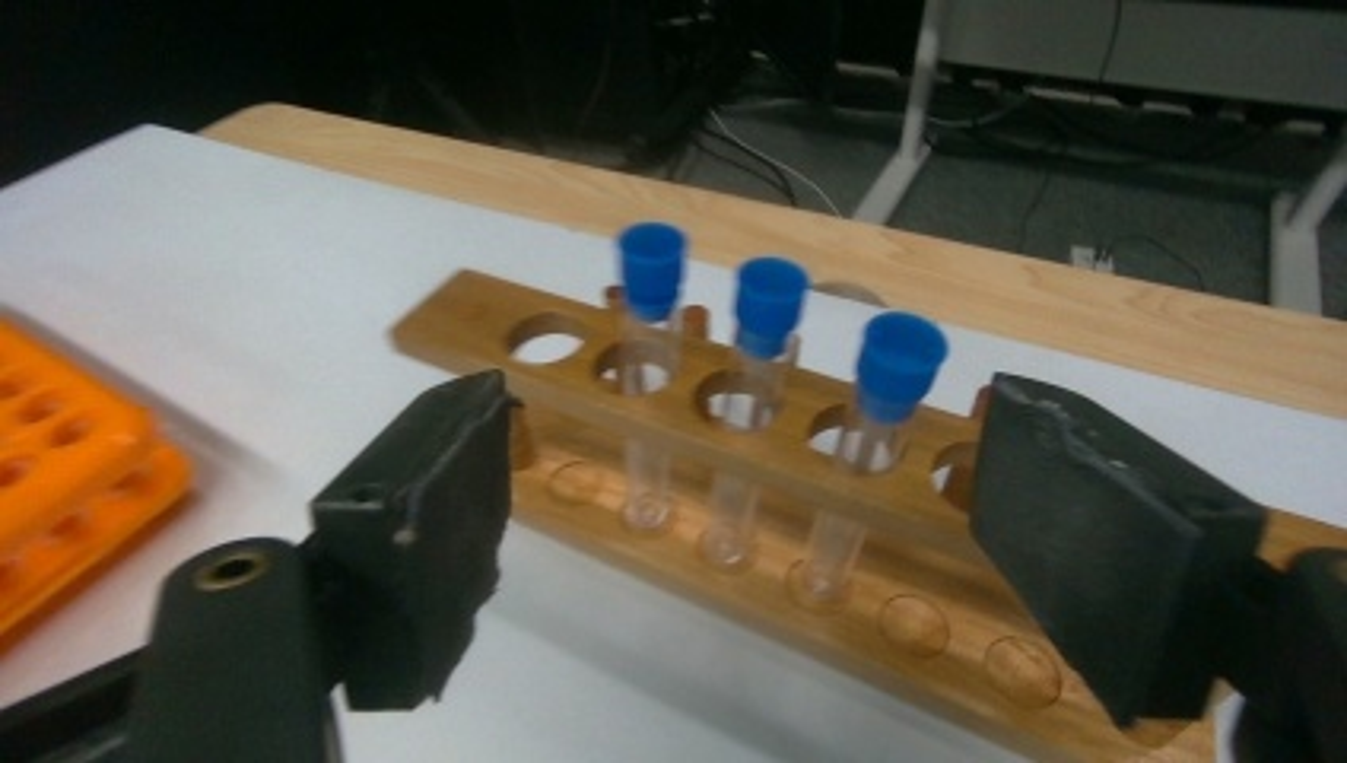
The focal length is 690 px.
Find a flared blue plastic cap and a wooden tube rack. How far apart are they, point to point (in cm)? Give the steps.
Flared blue plastic cap: at (652, 243), depth ≈ 15.6 cm
Wooden tube rack: at (929, 631), depth ≈ 20.1 cm
Offset in the image plane ≈ 13.1 cm
Depth offset = 20.1 - 15.6 = 4.5 cm
Distance = √(offset in the image plane² + depth offset²) = √(13.1² + 4.5²) = 13.9 cm
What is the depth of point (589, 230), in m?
0.43
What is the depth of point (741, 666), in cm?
21.2
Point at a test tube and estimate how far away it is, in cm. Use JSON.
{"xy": [903, 348], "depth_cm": 13.4}
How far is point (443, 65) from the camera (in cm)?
150.4
